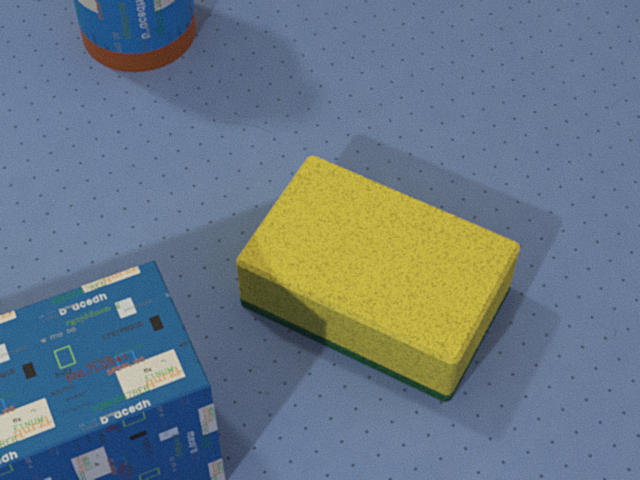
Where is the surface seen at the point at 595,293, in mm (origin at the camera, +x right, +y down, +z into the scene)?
(133, 26, 584)

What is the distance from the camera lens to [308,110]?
2.130 feet

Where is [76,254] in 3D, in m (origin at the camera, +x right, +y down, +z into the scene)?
(-0.120, 0.007, 0.596)

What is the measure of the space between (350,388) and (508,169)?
0.500ft

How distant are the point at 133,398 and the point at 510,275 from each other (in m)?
0.199

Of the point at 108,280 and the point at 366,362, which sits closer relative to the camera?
the point at 108,280

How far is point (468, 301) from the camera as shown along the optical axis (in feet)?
1.758

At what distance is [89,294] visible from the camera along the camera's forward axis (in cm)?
47.5

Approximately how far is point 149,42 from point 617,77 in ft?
0.839

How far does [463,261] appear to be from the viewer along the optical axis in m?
0.548

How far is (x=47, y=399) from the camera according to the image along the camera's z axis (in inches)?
17.68

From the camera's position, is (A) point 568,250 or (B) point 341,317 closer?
(B) point 341,317

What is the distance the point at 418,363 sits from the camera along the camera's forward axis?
1.752 feet

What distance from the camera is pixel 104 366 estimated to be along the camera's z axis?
0.457 m

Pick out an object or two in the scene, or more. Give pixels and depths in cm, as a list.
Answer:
- sponge (377,276): 54.3 cm

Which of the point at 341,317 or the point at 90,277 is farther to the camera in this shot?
the point at 90,277

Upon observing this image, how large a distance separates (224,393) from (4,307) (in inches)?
4.60

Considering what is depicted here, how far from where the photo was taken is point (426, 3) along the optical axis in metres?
0.695
